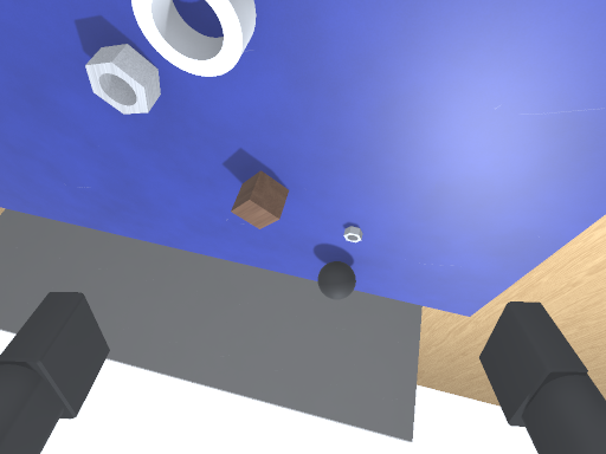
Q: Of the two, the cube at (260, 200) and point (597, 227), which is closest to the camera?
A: cube at (260, 200)
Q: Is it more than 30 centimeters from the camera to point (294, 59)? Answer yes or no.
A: no
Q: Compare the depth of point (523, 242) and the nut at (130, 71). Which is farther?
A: point (523, 242)
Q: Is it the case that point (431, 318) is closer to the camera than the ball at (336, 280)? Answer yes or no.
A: no
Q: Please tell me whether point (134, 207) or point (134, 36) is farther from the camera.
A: point (134, 207)
